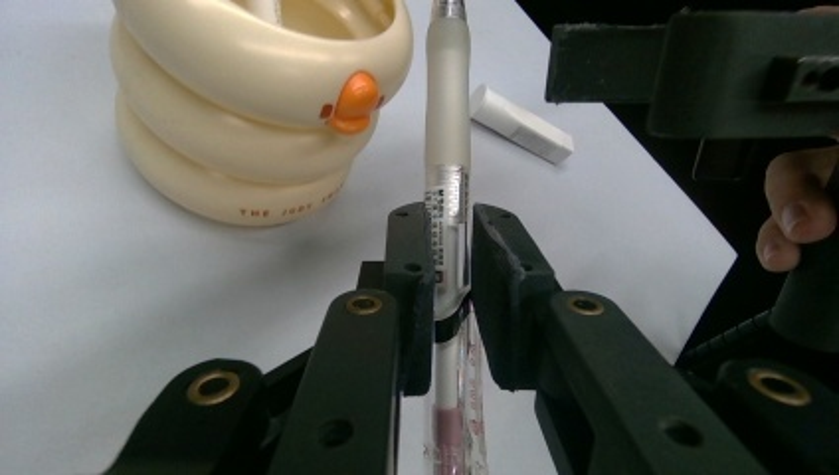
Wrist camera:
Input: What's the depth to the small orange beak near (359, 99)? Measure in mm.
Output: 136
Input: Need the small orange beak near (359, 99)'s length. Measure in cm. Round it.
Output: 2
